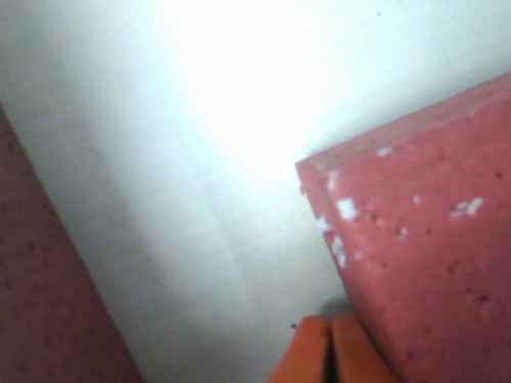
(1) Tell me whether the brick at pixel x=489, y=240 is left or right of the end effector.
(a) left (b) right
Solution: b
